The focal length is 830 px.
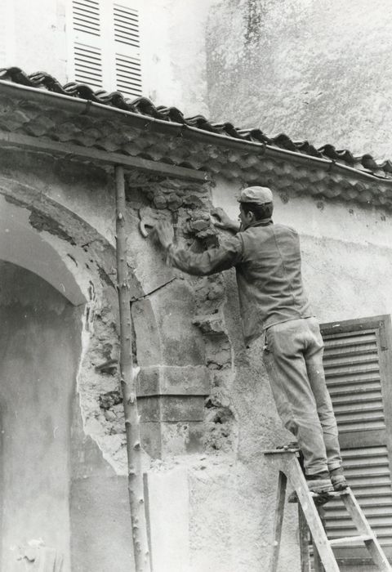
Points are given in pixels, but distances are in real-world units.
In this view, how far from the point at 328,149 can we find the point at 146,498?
9.63 ft

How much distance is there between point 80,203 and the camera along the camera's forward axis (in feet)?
17.6

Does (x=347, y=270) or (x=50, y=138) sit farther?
(x=347, y=270)

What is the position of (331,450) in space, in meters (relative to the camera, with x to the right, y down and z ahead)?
(0.83, 1.01, 5.07)

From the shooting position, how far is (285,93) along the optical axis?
31.2 ft

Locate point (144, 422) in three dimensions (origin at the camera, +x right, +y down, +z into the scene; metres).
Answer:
(-0.34, 0.90, 5.48)

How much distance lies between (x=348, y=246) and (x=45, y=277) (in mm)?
2484

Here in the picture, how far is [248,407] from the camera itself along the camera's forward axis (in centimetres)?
577

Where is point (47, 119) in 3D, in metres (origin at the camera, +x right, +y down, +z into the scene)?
(-0.89, -0.99, 4.95)

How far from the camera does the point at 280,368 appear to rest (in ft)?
17.0

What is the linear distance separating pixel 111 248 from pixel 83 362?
0.82 m

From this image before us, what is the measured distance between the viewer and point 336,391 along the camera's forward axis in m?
5.84

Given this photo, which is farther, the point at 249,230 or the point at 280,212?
the point at 280,212

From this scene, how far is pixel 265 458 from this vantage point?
5.39m

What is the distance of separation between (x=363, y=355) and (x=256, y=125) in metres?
4.56

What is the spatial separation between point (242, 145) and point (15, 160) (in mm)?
1559

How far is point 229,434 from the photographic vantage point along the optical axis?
569cm

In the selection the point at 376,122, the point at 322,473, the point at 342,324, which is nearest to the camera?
the point at 322,473

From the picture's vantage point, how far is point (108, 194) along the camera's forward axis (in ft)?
18.1

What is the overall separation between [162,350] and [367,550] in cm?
181

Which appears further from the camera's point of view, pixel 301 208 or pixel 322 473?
pixel 301 208

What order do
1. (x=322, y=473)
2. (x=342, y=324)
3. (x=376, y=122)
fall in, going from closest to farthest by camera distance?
(x=322, y=473) → (x=342, y=324) → (x=376, y=122)

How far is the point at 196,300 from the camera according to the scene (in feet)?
19.0
